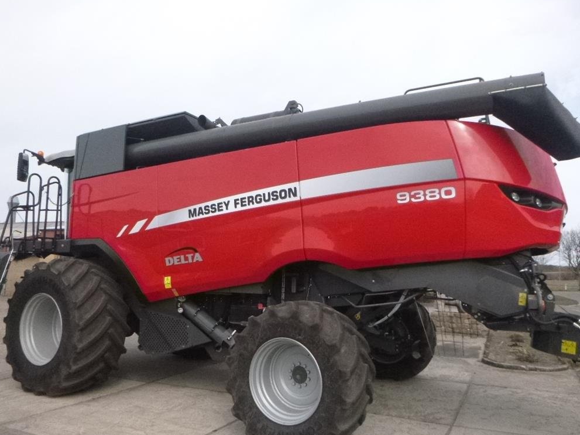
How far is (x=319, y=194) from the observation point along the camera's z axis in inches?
175

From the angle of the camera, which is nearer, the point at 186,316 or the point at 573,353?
the point at 573,353

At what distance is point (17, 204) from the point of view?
6.45 m

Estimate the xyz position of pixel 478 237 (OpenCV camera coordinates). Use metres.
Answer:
(1.46, 0.15, 4.00)

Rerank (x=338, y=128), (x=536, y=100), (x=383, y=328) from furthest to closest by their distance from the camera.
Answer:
(x=383, y=328) → (x=338, y=128) → (x=536, y=100)

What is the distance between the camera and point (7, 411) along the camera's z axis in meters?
4.85

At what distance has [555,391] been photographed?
18.7 ft

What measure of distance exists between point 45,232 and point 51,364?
1737mm

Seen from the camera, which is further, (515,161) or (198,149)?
(198,149)

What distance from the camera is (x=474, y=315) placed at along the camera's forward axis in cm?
449

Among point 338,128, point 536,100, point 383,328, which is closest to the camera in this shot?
point 536,100

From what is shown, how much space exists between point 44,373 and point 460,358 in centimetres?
558

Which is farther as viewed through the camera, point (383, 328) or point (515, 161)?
point (383, 328)

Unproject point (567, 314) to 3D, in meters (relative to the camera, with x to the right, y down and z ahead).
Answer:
(2.21, 0.77, 4.10)

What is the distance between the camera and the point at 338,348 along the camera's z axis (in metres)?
3.88

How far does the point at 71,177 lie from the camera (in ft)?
21.2

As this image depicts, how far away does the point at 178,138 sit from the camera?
5553 mm

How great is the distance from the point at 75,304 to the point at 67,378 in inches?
29.3

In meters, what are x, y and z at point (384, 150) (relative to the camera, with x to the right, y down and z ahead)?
(0.78, -0.56, 4.28)

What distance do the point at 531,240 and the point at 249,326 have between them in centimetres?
235

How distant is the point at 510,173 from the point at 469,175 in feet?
1.23

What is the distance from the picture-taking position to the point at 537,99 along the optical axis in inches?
152

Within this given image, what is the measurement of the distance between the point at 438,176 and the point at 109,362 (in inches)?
151
